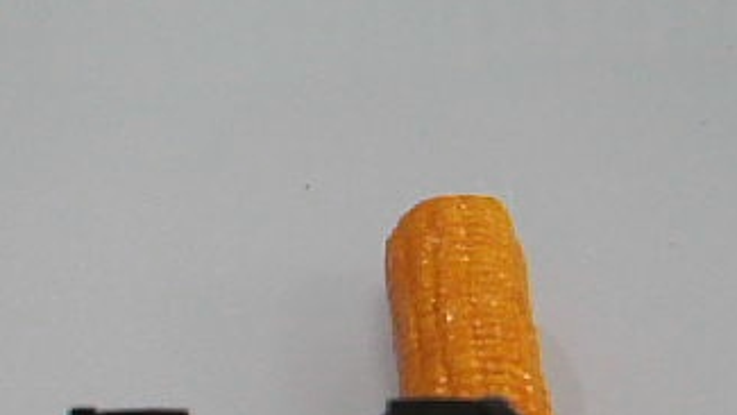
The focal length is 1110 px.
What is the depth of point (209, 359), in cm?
37.4
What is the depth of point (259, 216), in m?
0.440
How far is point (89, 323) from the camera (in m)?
0.399
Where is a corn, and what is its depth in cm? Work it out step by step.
Position in the image: (459, 286)
Edge pixels: (394, 339), (530, 314)
Size in the image = √((530 - 394)² + (339 - 314)²) = 138 px
True size ≈ 3.9 cm
Depth = focal length · true size / size in the image = 1110 · 3.9 / 138 = 31.4 cm
